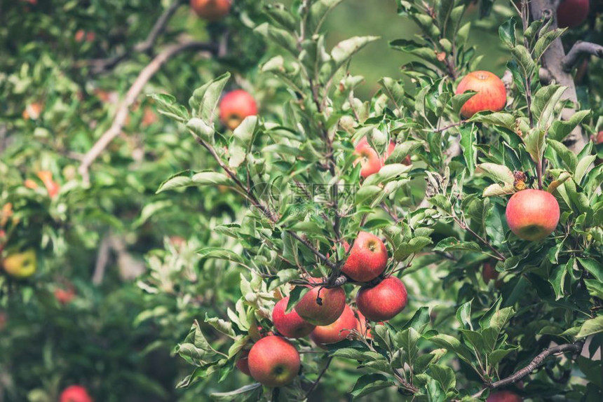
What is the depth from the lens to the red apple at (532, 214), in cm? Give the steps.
Edge pixels: (505, 214), (560, 214)
True size across the line of sight ≈ 8.8 cm
Size in pixels = 560 − 505 = 55 px
Focal length ≈ 1470 px
Distance from the camera = focal length × true size / size in pixels = 1470 × 8.8 / 55 = 235.2 cm
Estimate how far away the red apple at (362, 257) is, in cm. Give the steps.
Edge pixels: (378, 237), (355, 282)
True size across the line of sight ≈ 8.2 cm
Size in pixels = √((378 − 355)² + (282 − 237)²) = 51 px
Distance from the camera = focal length × true size / size in pixels = 1470 × 8.2 / 51 = 236.4 cm
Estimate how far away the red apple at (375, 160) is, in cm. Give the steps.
Edge pixels: (364, 137), (364, 179)
True size across the line of sight ≈ 7.1 cm
Size in pixels = 179 − 137 = 42 px
Distance from the camera = focal length × true size / size in pixels = 1470 × 7.1 / 42 = 248.5 cm
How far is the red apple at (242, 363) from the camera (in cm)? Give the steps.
Edge pixels: (246, 350), (248, 376)
True size across the line of sight ≈ 4.4 cm
Size in pixels = √((248 − 246)² + (376 − 350)²) = 26 px
Distance from the camera = focal length × true size / size in pixels = 1470 × 4.4 / 26 = 248.8 cm
